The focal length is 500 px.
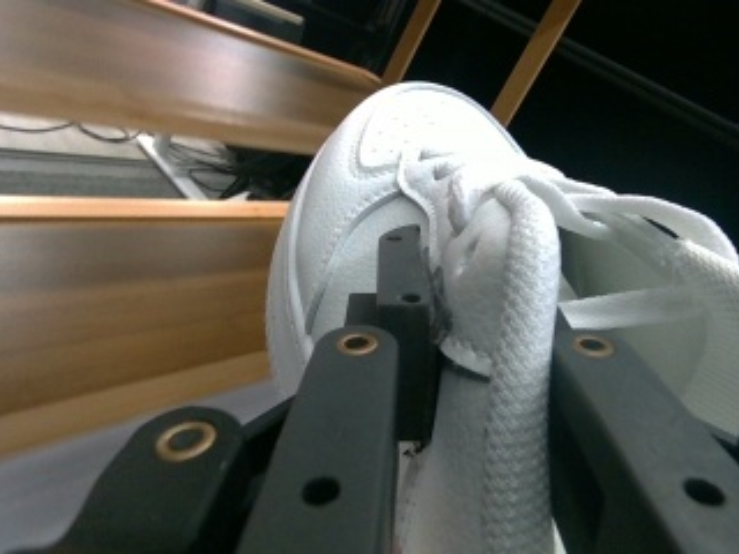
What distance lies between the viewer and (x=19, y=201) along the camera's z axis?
1.408 ft

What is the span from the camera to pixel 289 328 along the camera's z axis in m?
0.156

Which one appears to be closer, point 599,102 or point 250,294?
point 250,294

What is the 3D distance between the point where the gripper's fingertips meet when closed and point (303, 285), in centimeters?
5.9

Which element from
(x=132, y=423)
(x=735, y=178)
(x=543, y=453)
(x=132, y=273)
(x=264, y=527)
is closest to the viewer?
(x=264, y=527)

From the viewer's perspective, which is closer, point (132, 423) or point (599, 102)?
point (132, 423)

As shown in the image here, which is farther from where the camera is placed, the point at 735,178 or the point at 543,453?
the point at 735,178

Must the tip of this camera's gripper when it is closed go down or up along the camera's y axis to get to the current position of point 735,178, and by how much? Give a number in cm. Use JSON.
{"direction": "up", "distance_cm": 20.7}

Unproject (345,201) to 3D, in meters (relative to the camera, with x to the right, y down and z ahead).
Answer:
(-0.007, -0.023, 0.158)

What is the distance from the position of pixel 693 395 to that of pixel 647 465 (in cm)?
5.7

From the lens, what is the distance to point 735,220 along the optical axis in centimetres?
101.2

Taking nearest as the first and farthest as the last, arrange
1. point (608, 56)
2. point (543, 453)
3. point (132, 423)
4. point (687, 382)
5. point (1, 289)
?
1. point (543, 453)
2. point (687, 382)
3. point (132, 423)
4. point (1, 289)
5. point (608, 56)

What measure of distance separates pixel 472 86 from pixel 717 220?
2.292 ft

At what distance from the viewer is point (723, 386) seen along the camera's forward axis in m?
0.091

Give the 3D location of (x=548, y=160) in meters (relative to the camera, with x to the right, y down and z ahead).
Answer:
(0.458, -0.298, 1.244)

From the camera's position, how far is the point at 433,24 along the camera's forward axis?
139.6 cm

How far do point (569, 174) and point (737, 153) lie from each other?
0.358m

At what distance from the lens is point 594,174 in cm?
117.7

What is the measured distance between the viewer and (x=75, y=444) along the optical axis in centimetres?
28.3

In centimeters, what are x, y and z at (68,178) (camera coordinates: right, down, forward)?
(-94.2, -30.9, 165.6)

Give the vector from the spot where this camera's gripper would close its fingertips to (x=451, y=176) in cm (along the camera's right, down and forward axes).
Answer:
(0.9, -2.4, 3.3)

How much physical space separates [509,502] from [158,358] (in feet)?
1.048

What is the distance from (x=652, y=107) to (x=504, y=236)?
1234 millimetres

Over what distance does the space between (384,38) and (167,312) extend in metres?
1.265

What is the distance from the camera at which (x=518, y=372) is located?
7.7 cm

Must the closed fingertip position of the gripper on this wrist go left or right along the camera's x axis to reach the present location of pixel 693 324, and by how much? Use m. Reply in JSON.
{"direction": "right", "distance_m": 0.051}

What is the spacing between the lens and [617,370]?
69 mm
